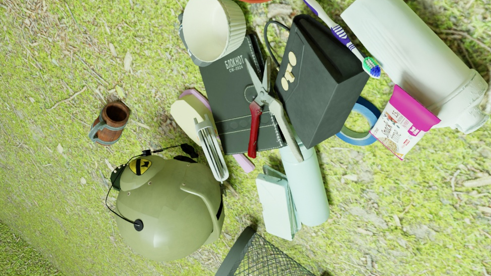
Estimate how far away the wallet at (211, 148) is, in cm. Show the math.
Opposite edges: (204, 116), (225, 180)
Physical size parallel to the image plane ≈ 13.3 cm
Apparent size = √((225 - 204)² + (180 - 116)²) = 67 px
Focal length ≈ 460 px
Distance = focal length · physical size / apparent size = 460 · 13.3 / 67 = 91.3 cm
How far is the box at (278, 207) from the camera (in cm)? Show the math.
Opposite edges: (264, 165), (288, 240)
Physical size parallel to the image plane ≈ 16.7 cm
Apparent size = √((288 - 264)² + (240 - 165)²) = 79 px
Distance = focal length · physical size / apparent size = 460 · 16.7 / 79 = 97.2 cm
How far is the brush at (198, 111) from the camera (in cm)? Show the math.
Opposite edges: (188, 88), (248, 173)
Physical size parallel to the image plane ≈ 22.5 cm
Apparent size = √((248 - 188)² + (173 - 88)²) = 104 px
Distance = focal length · physical size / apparent size = 460 · 22.5 / 104 = 99.5 cm
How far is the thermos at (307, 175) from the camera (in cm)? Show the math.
Opposite edges: (295, 134), (320, 224)
Physical size parallel to the image plane ≈ 18.0 cm
Apparent size = √((320 - 295)² + (224 - 134)²) = 93 px
Distance = focal length · physical size / apparent size = 460 · 18.0 / 93 = 89.0 cm
